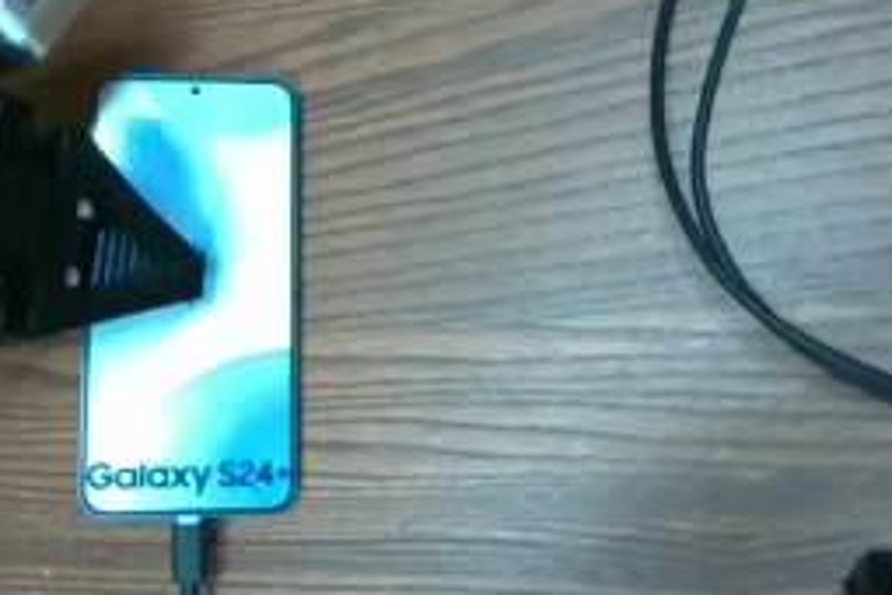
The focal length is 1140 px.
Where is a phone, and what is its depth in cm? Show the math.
Position in the image: (187, 365)
Endpoints: (190, 78), (190, 512)
Span in pixels = 512 − 78 = 434 px
True span ≈ 16.1 cm
Depth = focal length × true span / span in pixels = 1140 × 16.1 / 434 = 42.3 cm
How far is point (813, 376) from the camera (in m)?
0.369
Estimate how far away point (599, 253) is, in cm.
39.4
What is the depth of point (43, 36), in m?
0.359
